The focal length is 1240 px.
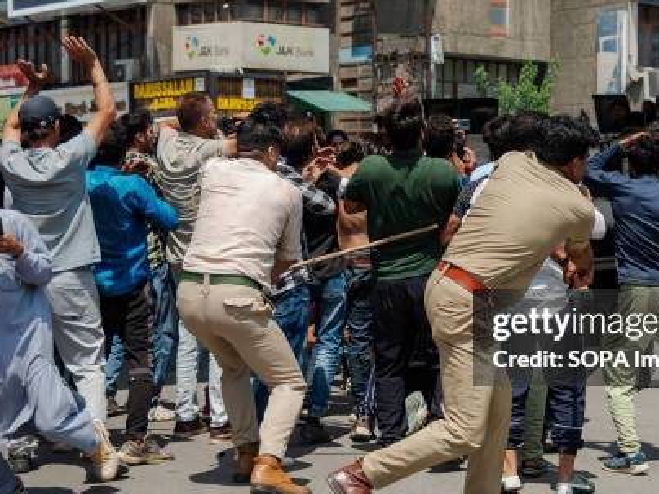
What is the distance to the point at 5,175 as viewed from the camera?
6470 millimetres

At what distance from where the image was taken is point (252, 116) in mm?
6553

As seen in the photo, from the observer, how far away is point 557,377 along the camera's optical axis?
20.3ft

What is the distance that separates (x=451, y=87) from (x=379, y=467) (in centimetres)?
3193

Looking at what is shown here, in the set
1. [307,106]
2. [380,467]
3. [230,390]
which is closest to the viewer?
[380,467]

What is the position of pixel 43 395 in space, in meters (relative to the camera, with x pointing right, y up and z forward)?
(-1.33, -0.69, 5.83)

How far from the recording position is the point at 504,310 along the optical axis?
5.39 metres

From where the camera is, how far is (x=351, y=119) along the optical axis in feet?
121

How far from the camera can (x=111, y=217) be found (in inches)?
278

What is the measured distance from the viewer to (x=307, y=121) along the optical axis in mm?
7518

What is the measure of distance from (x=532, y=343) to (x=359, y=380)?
83.8 inches

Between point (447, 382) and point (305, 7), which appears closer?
point (447, 382)

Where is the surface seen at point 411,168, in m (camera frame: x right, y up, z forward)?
(0.45, 0.43, 6.80)

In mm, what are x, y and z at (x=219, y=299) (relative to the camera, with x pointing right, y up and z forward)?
(-527, -250, 5981)

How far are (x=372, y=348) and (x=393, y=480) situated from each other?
2.29 meters

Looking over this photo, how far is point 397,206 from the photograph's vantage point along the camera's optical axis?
6796mm

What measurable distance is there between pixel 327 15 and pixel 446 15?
3.83 metres

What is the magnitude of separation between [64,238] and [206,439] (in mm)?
1781

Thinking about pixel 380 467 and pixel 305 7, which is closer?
pixel 380 467

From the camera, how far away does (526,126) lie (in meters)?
5.52

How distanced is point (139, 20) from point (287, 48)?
5465 millimetres

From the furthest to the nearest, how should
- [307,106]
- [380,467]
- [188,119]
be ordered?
[307,106] > [188,119] > [380,467]

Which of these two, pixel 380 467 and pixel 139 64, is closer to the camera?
pixel 380 467
